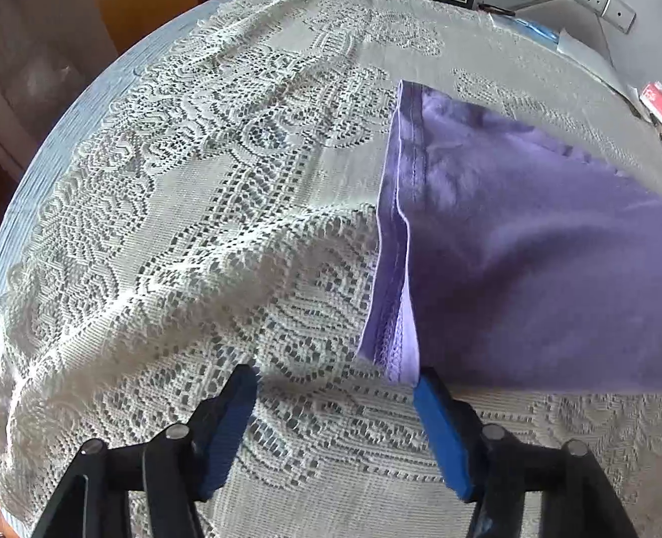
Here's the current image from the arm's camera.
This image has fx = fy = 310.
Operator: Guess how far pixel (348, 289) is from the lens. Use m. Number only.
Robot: 0.137
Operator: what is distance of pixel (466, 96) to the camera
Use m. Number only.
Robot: 0.198
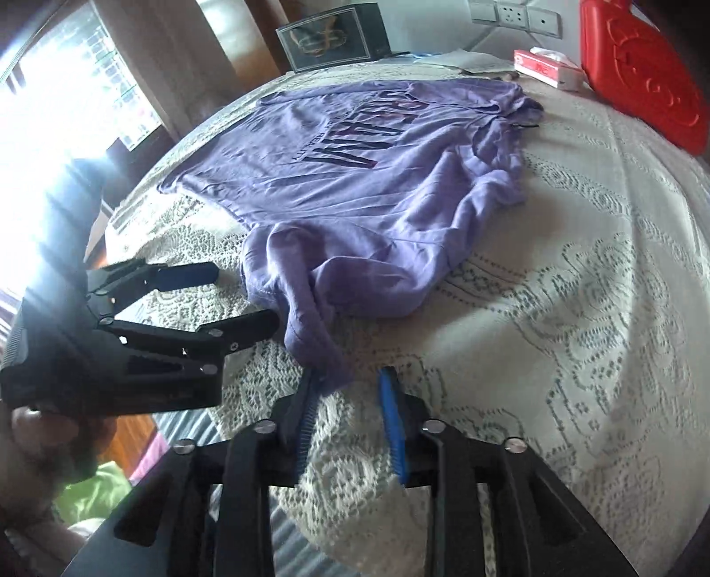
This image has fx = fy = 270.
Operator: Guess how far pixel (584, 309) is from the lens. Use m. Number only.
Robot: 0.114
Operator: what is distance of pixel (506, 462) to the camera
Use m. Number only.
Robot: 0.055
